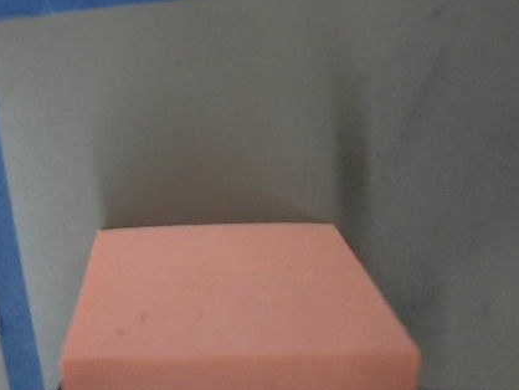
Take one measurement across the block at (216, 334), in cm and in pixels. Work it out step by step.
Actual span ≈ 6.2 cm
Edges: (68, 334), (406, 334)
Span in pixels = 406 - 68 = 338 px
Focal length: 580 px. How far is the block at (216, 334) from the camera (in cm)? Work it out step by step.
Depth = focal length * actual span / span in pixels = 580 * 6.2 / 338 = 10.6 cm
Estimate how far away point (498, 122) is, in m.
0.145
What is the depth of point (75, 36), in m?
0.143
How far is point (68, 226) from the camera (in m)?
0.155
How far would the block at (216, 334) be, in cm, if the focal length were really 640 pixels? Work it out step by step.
Depth = focal length * actual span / span in pixels = 640 * 6.2 / 338 = 11.7 cm
